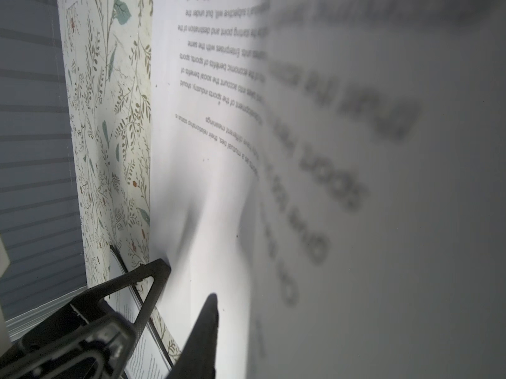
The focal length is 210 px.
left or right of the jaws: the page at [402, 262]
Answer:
Right
